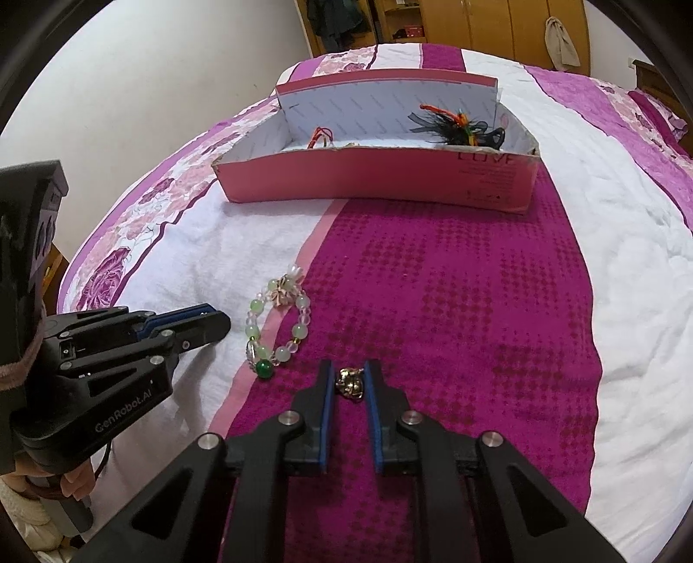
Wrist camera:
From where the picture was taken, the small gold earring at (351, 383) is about four inches away.
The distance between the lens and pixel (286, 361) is five inches.
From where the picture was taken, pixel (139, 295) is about seven inches away.
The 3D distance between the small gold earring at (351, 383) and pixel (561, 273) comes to five inches.
